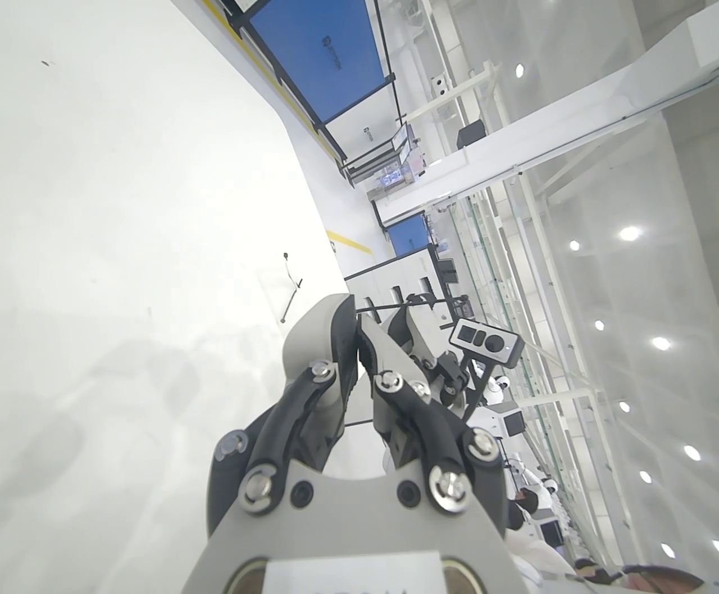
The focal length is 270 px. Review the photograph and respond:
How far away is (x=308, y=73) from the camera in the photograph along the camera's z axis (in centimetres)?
203.1

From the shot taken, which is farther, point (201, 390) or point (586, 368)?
point (586, 368)

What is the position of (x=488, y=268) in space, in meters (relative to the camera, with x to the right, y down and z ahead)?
(2.423, -0.844, 4.636)

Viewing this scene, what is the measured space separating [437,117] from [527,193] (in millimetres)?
1931

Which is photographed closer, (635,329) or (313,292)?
(313,292)

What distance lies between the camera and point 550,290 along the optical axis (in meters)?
4.070

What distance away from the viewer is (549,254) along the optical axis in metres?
3.984

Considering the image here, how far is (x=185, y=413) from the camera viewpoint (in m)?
0.178

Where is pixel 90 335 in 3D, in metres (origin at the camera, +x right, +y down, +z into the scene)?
(-0.155, 0.012, 0.144)

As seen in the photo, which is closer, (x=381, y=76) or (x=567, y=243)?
(x=381, y=76)

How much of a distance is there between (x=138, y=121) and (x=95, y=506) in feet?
0.941

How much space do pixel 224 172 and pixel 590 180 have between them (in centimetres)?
432.0

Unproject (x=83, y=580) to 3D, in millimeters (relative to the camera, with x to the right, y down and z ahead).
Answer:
(-127, 122, 107)

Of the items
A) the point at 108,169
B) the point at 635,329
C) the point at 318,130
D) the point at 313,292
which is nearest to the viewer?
the point at 108,169

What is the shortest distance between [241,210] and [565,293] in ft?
16.728

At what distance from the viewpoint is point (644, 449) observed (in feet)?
10.913

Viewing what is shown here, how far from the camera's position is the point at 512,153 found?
9.474 feet

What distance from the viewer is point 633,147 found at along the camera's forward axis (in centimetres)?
242.6

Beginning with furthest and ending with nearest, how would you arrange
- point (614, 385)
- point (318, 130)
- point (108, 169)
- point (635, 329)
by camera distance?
point (614, 385)
point (635, 329)
point (318, 130)
point (108, 169)

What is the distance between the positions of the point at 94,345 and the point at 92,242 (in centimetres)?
6.8

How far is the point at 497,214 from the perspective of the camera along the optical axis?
14.635 ft

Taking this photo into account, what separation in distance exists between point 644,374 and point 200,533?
4.749 meters

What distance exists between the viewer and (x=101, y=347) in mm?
147
